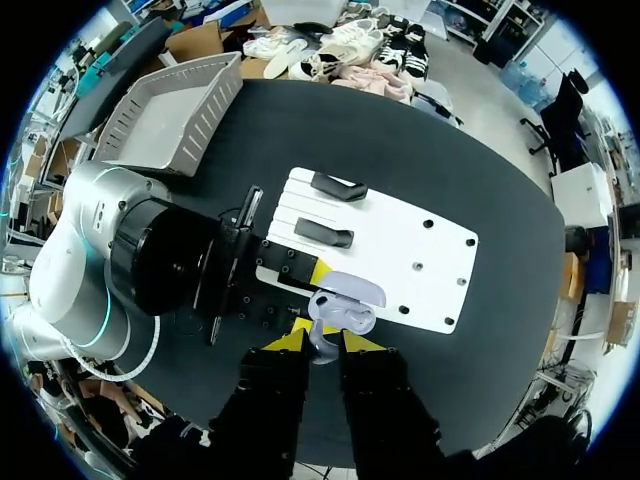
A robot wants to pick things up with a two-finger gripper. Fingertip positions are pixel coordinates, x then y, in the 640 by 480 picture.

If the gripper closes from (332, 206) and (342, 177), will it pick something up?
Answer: Yes

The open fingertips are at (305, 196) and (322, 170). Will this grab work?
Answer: Yes

